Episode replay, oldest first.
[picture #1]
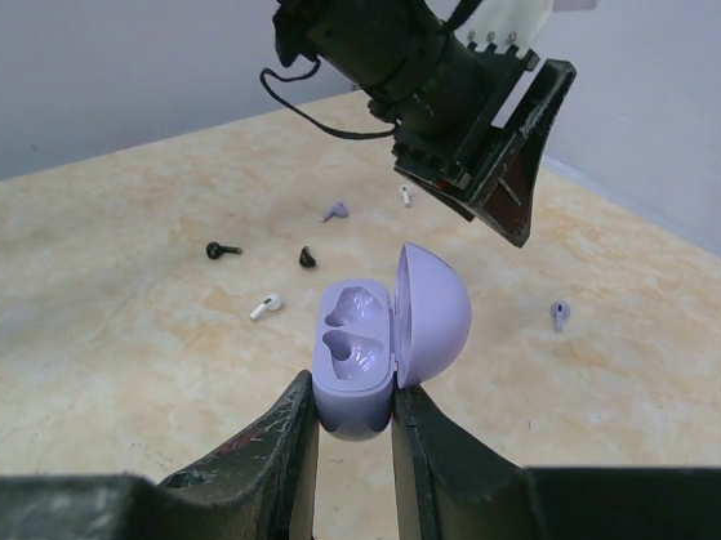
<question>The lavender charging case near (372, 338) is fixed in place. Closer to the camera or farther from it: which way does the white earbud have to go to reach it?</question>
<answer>Closer.</answer>
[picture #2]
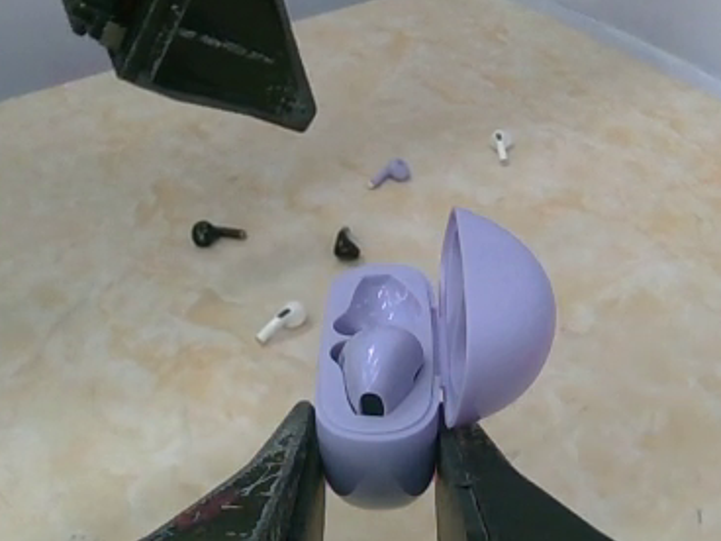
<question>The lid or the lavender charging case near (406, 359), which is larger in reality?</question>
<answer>The lavender charging case.</answer>
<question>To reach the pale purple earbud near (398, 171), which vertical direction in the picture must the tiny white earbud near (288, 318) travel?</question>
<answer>Up.</answer>
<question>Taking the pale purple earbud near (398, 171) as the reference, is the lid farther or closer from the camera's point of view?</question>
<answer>Closer.</answer>
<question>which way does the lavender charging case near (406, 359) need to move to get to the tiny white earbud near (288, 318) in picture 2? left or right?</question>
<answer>Left.</answer>
